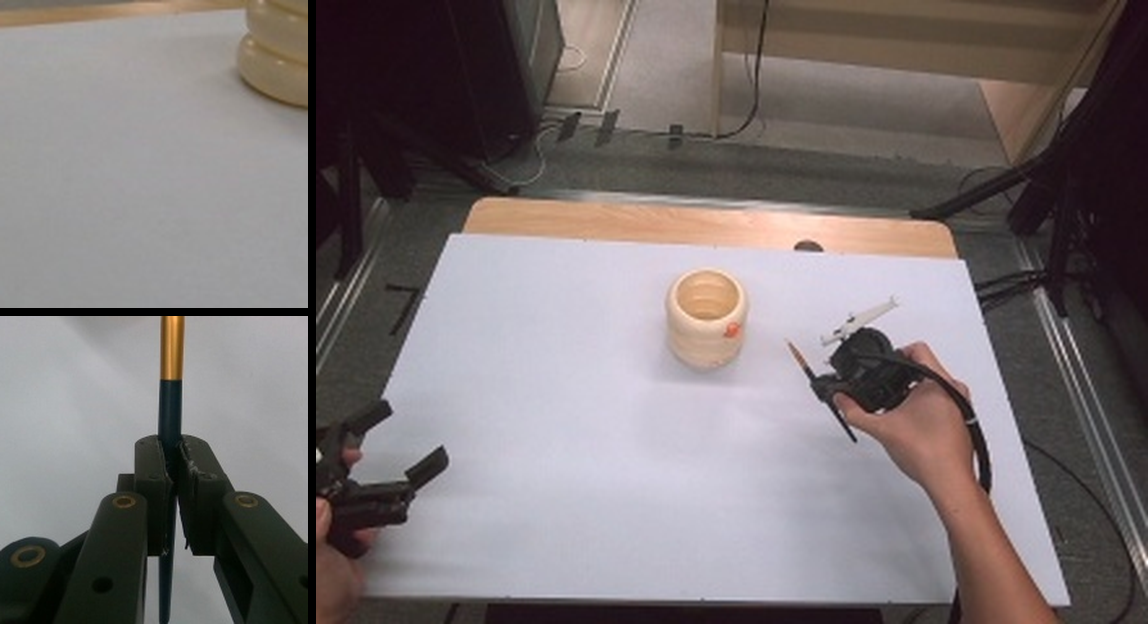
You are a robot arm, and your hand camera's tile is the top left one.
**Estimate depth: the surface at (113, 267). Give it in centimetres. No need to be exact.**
Estimated at 22 centimetres.

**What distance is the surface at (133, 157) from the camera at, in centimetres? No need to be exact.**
30 centimetres from the camera.

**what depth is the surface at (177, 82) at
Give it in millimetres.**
Approximately 398 millimetres.

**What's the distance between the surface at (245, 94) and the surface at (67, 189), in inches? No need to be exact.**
approx 7 inches

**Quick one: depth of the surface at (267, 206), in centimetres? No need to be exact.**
The depth is 28 centimetres.

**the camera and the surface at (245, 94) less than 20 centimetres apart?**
no

